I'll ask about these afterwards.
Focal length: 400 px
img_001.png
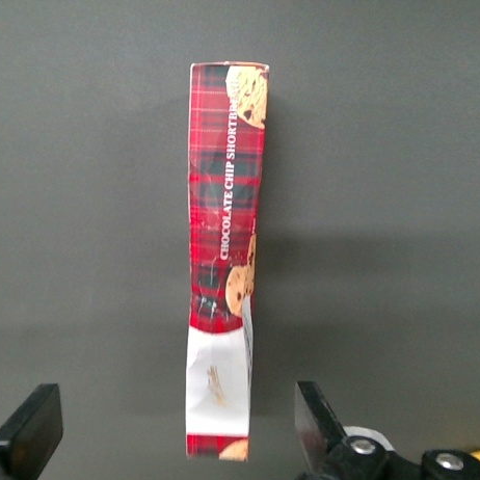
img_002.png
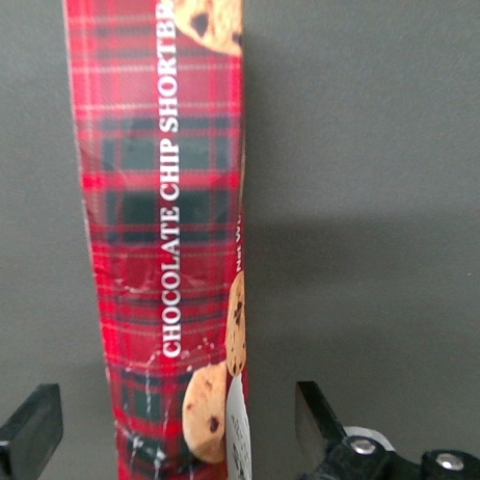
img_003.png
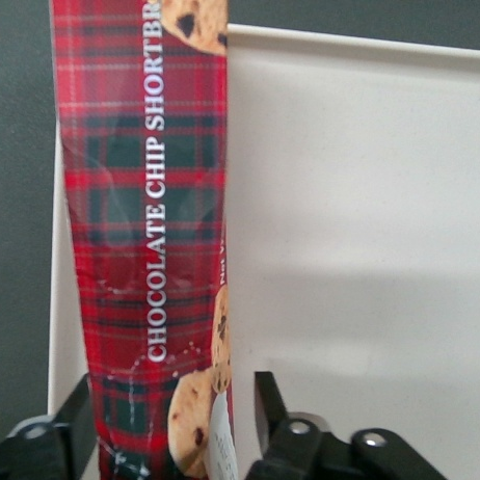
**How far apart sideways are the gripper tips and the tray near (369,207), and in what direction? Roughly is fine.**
Just about 89 millimetres to the right.

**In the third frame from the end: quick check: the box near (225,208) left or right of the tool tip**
right

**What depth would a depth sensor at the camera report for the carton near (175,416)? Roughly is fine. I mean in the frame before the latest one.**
101 millimetres, roughly.

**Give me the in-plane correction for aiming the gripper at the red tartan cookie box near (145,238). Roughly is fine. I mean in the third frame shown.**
I'd say 1 millimetre to the left and 67 millimetres up.

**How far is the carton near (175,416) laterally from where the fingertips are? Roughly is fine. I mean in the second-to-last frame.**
Probably 4 millimetres to the right.

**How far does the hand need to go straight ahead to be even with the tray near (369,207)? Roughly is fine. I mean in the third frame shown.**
Approximately 36 millimetres.

